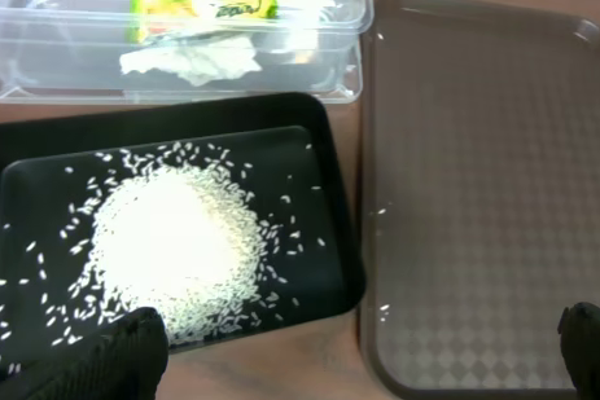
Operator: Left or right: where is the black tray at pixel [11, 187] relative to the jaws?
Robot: left
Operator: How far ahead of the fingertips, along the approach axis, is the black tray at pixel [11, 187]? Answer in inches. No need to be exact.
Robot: 9
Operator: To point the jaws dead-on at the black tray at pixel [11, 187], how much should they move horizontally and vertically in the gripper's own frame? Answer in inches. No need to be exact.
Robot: left 11, then down 3
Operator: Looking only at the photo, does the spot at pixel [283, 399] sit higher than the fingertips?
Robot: no
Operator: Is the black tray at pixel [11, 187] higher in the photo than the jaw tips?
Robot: yes
